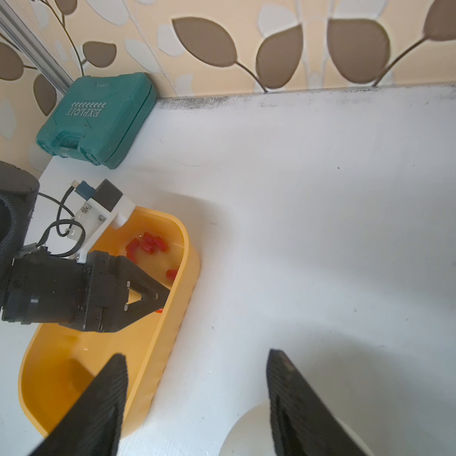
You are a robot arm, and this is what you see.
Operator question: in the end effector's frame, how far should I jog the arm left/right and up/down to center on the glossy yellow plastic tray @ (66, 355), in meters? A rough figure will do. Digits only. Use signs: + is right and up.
(-0.17, -0.22)

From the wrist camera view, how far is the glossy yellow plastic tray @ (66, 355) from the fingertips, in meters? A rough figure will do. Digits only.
0.33

